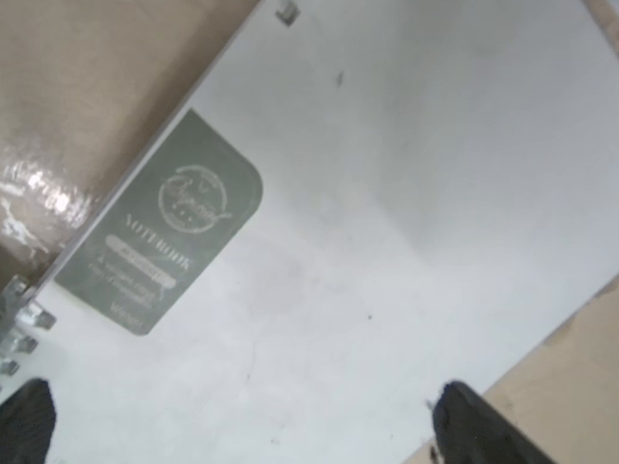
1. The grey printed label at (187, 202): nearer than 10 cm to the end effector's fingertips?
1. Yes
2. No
1. Yes
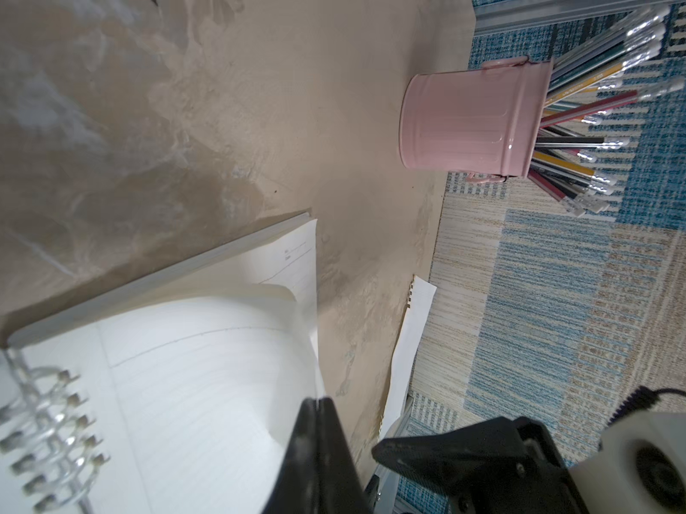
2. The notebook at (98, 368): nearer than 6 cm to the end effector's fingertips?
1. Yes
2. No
2. No
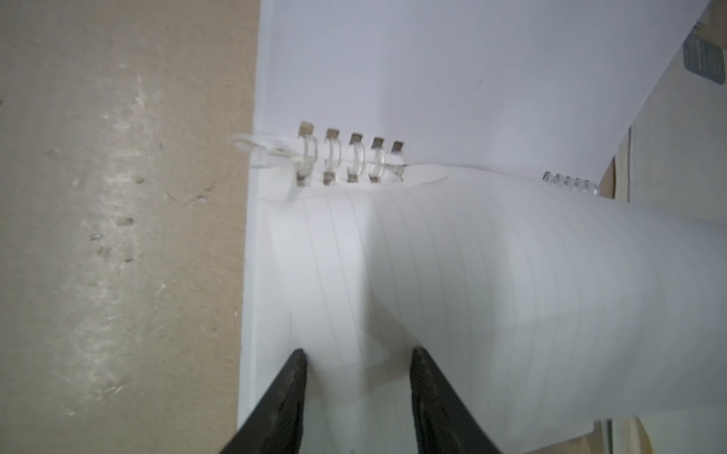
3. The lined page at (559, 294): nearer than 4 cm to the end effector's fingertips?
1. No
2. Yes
1. No
